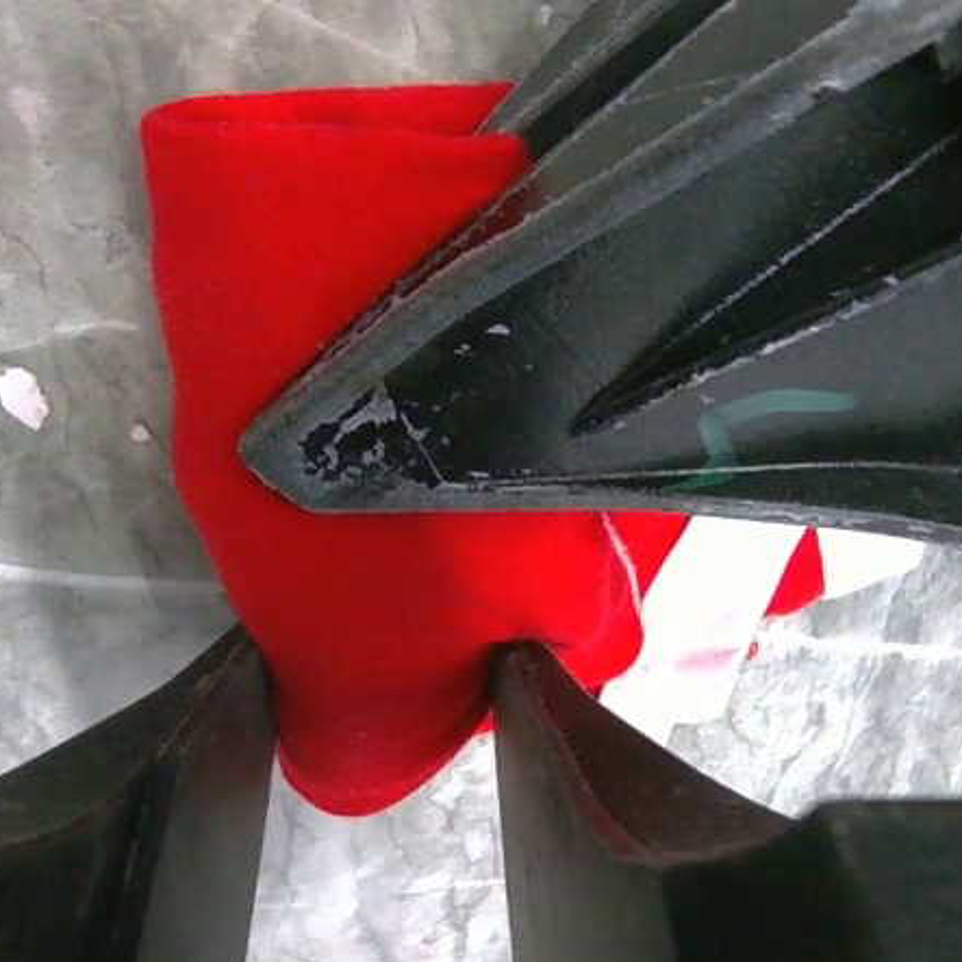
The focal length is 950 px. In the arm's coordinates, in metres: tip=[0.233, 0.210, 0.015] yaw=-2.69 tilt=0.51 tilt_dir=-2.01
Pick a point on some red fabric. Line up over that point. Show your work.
Red fabric: pixel (315, 183)
Going straight down, the gripper lands at: (382, 635)
Error right in the image ≈ -0.012 m
Error up in the image ≈ 0.074 m
Image right, in the arm's axes = (cos(yaw), sin(yaw)) = (cos(-2.69), sin(-2.69)) = (-0.900, -0.436)
Image up, in the arm's axes = (-sin(yaw), cos(yaw)) = (0.436, -0.900)
Move = error right × image right + error up × image up = -0.012 × (-0.900, -0.436) + 0.074 × (0.436, -0.900) = (0.043, -0.061) m
New position = tip + move = (0.233, 0.210) + (0.043, -0.061) = (0.276, 0.149) m
Distance to move = √(0.043² + (-0.061)²) = 0.075 m
Already lined up (within 0.02 m)? 0.075 ≥ 0.02, so no
